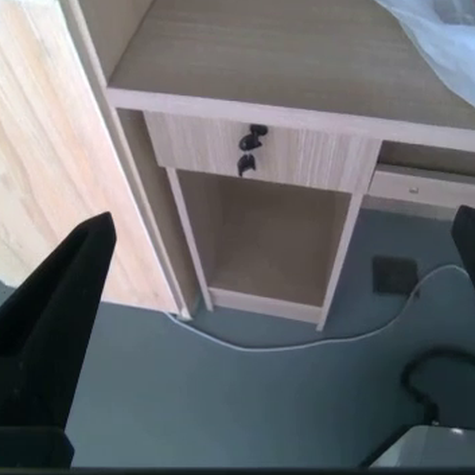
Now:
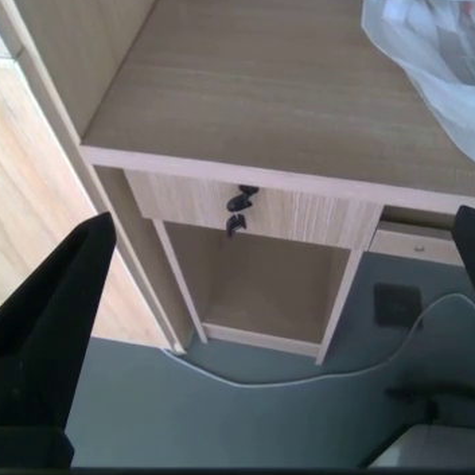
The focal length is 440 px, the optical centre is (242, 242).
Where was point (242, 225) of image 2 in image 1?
[252, 166]
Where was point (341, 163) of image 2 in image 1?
[342, 100]
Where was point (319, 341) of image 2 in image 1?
[320, 303]
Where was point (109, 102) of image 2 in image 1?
[132, 51]
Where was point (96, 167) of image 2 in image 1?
[119, 111]
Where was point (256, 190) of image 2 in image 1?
[265, 130]
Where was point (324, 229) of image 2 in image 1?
[327, 170]
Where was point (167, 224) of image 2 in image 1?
[180, 172]
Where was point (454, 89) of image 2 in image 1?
[443, 31]
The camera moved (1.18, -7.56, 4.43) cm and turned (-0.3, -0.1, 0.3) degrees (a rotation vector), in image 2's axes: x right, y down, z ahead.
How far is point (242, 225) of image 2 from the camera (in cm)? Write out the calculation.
Match in image 1: (252, 166)
Lens distortion: small
Without the rotation = (252, 166) rotated by (0.3, 0.1, -0.3) degrees = (252, 164)
Parallax in y = 164 - 225 = -61 px
Pixels from centre = 164 - 242 = -78 px
Depth = (focal length * move down - pixels from centre * move ahead) / parallax = (440 * (-7.56) - (-78) * 4.43) / (-61) = (-3326.4 - (-345.54)) / (-61) = -2980.86 / (-61) = 48.9 cm
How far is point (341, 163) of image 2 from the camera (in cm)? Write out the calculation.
Match in image 1: (342, 100)
Lens distortion: small
Without the rotation = (342, 100) rotated by (0.3, 0.1, -0.3) degrees = (342, 97)
Parallax in y = 97 - 163 = -66 px
Pixels from centre = 97 - 242 = -145 px
Depth = (focal length * move down - pixels from centre * move ahead) / parallax = (440 * (-7.56) - (-145) * 4.43) / (-66) = (-3326.4 - (-642.35)) / (-66) = -2684.05 / (-66) = 40.7 cm
